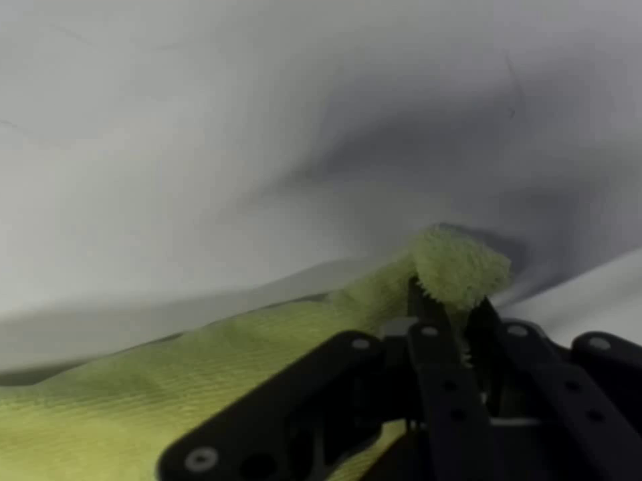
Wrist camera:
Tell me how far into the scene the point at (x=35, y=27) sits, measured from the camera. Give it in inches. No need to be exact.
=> 7 in
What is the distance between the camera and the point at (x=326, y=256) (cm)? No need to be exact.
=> 18 cm
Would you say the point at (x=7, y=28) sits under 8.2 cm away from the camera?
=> no
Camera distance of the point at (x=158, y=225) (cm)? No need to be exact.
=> 18 cm
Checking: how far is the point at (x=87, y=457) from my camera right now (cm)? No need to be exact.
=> 19 cm
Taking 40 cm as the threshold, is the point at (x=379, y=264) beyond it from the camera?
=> no
